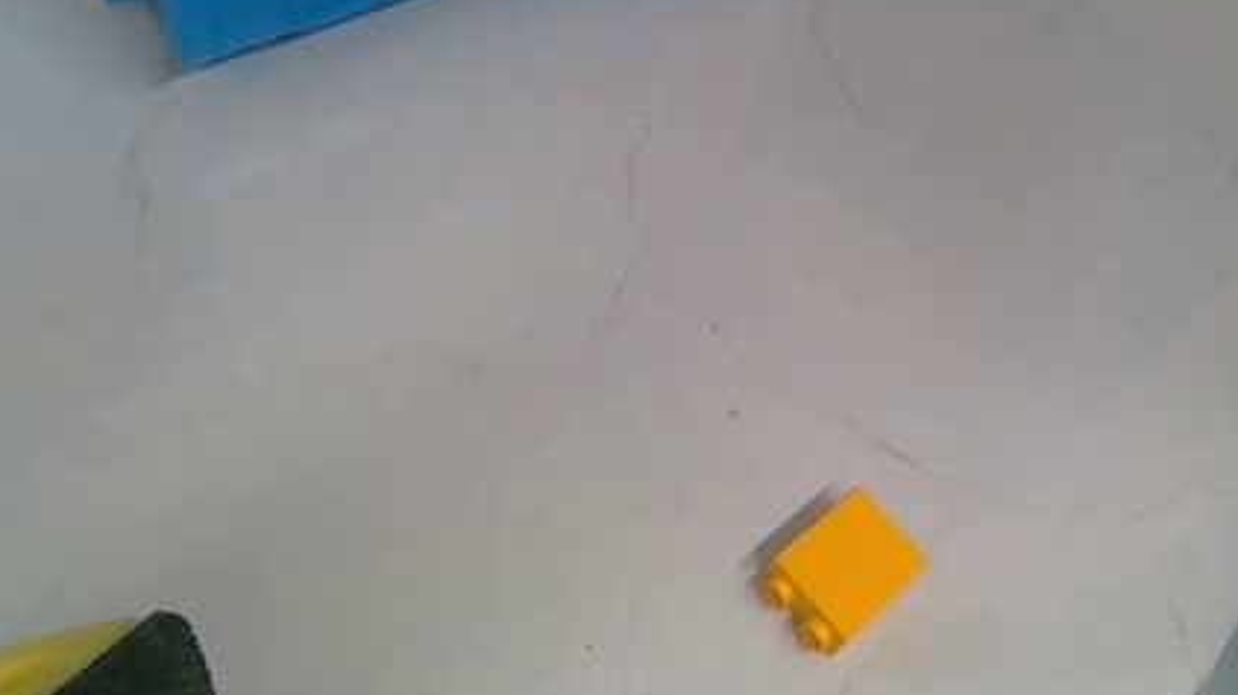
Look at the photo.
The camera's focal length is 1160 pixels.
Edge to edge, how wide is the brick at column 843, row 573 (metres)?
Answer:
Something like 0.042 m.
